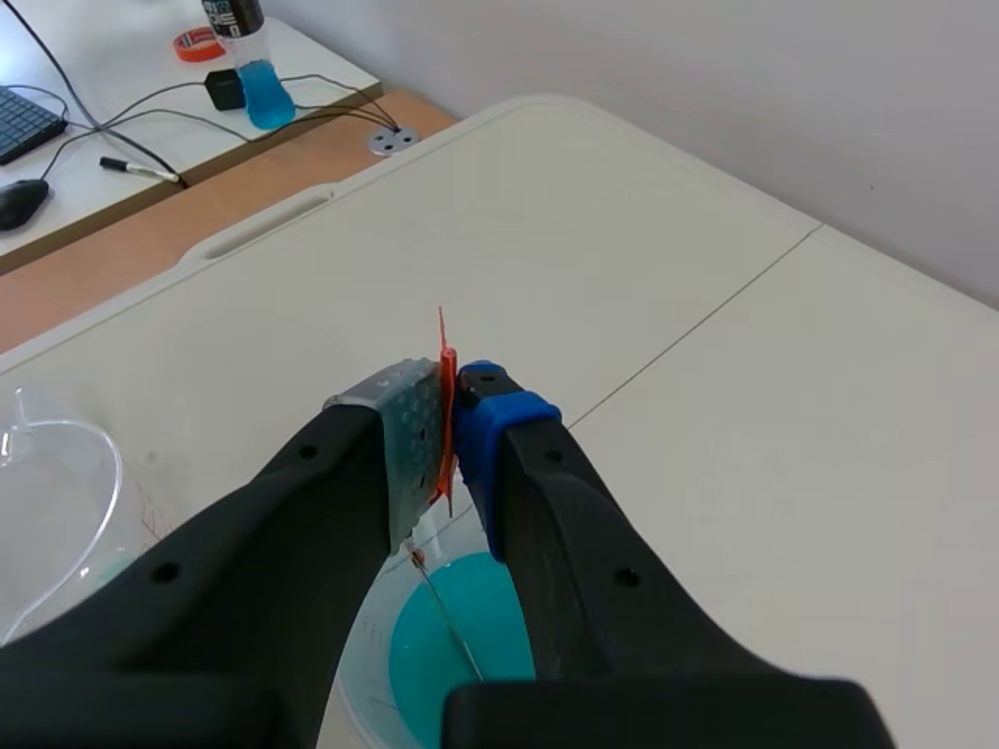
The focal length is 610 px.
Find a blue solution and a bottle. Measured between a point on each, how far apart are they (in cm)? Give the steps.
Blue solution: pixel (269, 102), depth ~ 88.6 cm
Bottle: pixel (247, 24), depth ~ 79.2 cm
Difference across the image ~ 6.2 cm
Depth difference = 88.6 - 79.2 = 9.4 cm
Distance = sqrt(difference across the image**2 + depth difference**2) = sqrt(6.2**2 + 9.4**2) = 11.3 cm
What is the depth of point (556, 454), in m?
0.093
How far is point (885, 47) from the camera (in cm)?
43.7
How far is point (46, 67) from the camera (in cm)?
104.8
